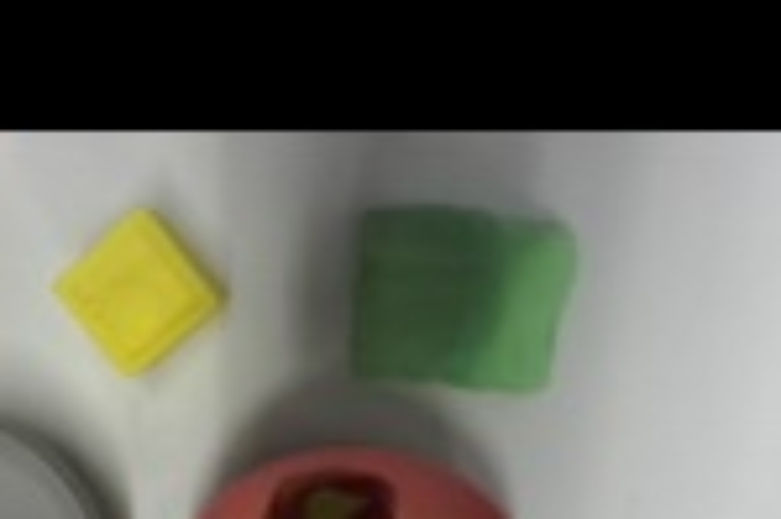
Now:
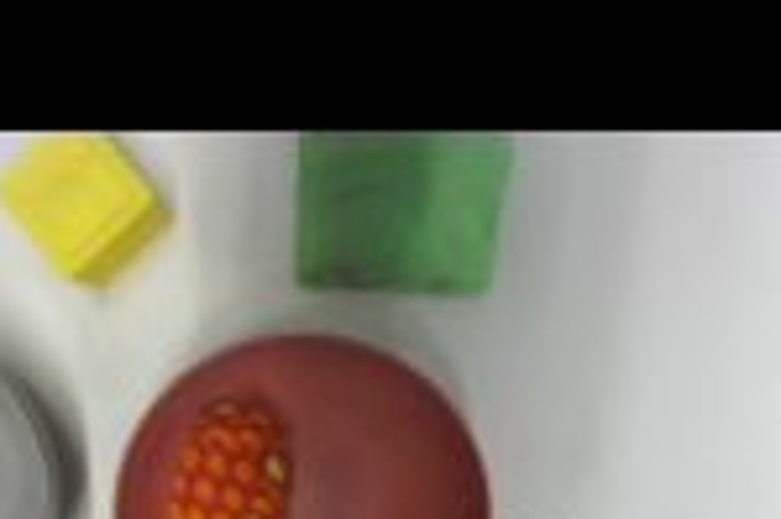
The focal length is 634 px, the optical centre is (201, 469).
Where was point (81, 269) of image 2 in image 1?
[140, 368]
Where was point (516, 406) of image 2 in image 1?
[563, 498]
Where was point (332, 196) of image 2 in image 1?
[396, 298]
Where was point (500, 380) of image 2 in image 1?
[549, 472]
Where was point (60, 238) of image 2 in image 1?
[121, 337]
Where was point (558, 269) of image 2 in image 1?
[614, 369]
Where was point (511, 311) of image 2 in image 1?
[564, 407]
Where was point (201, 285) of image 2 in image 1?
[254, 369]
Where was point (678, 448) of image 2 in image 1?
out of view
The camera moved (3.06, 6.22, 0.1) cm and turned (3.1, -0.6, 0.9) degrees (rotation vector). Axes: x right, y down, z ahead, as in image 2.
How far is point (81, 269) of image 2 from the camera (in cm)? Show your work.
Match in image 1: (140, 368)
Lens distortion: small
Corrected for the turn = (140, 368) rotated by (-3.1, 0.6, -0.9) degrees = (146, 404)
Disparity in y = 404 - 269 = 135 px
Pixels from centre = 404 - 469 = -65 px
Depth = (focal length × move down - pixels from centre × move ahead) / disparity = (634 × 6.22 - (-65) × 0.1) / 135 = (3943.48 - (-6.5)) / 135 = 3949.98 / 135 = 29.3 cm
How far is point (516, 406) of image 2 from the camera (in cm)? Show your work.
Match in image 1: (563, 498)
Lens distortion: small
Corrected for the turn = (563, 498) rotated by (-3.1, 0.6, -0.9) degrees = (574, 527)
Disparity in y = 527 - 406 = 121 px
Pixels from centre = 527 - 469 = 58 px
Depth = (focal length × move down - pixels from centre × move ahead) / disparity = (634 × 6.22 - 58 × 0.1) / 121 = (3943.48 - 5.8) / 121 = 3937.68 / 121 = 32.5 cm
